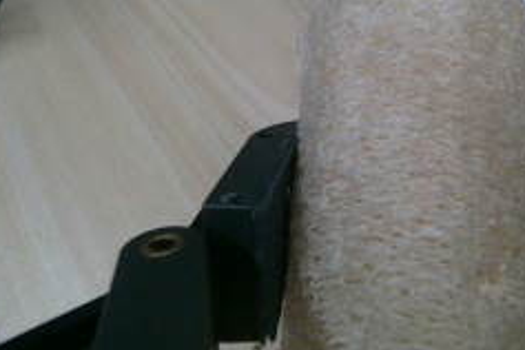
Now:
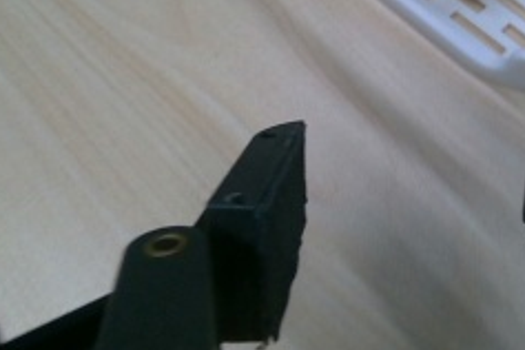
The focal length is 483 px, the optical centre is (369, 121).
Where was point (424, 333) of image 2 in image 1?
out of view
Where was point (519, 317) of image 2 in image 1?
out of view
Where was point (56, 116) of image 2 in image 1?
hidden
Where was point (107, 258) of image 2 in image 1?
out of view
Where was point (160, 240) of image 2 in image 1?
on the gripper
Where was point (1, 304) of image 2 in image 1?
out of view
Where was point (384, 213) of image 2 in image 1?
out of view
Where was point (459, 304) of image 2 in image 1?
out of view
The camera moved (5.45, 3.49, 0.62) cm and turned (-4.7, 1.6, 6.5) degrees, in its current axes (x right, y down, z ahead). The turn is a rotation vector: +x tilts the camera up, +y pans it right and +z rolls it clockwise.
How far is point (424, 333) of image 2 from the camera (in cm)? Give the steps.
In image 1: out of view, so can't triangulate
Depth by eye ≈ 12.1 cm
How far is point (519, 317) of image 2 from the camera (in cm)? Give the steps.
In image 1: out of view, so can't triangulate
Depth by eye ≈ 12.2 cm
